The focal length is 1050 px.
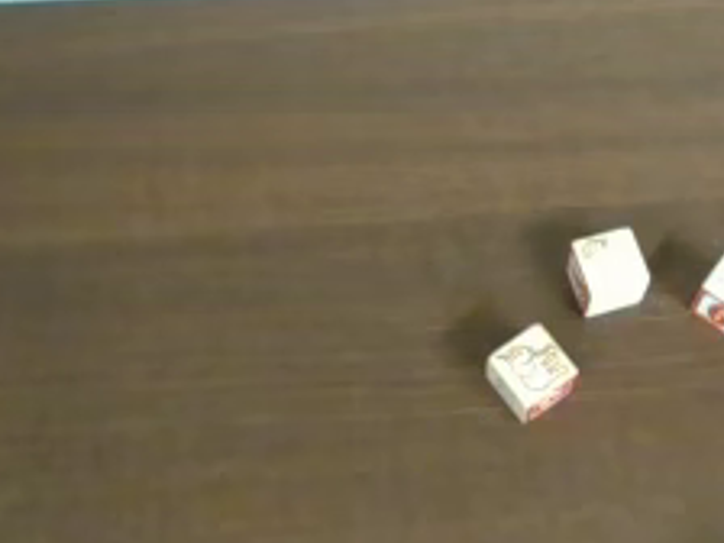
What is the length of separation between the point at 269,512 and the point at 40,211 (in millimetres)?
197

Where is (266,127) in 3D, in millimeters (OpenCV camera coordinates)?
(-48, -75, 574)

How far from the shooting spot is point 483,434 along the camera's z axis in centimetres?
49.5

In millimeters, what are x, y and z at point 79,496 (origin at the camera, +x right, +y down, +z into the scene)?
(-126, 103, 499)

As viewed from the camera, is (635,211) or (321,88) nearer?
(635,211)

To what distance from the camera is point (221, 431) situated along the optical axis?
50.7 centimetres

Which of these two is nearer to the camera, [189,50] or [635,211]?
[635,211]

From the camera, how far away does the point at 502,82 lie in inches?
22.69

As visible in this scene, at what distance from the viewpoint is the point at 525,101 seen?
570 mm

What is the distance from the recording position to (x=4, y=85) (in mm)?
596

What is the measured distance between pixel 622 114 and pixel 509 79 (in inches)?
2.56

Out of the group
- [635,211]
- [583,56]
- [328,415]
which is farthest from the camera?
[583,56]

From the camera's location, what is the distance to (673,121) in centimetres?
55.9

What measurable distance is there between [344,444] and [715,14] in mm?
323

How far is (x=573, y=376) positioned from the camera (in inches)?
18.55

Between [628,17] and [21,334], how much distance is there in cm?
36.3

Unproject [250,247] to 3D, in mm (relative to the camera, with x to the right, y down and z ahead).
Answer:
(-54, -12, 546)

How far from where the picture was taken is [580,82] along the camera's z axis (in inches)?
22.57

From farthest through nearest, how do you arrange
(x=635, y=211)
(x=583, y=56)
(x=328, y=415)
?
1. (x=583, y=56)
2. (x=635, y=211)
3. (x=328, y=415)

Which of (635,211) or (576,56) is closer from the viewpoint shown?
(635,211)

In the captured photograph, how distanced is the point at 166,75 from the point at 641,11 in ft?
0.869

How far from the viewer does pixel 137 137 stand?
0.578 m

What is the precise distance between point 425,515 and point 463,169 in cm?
18.4
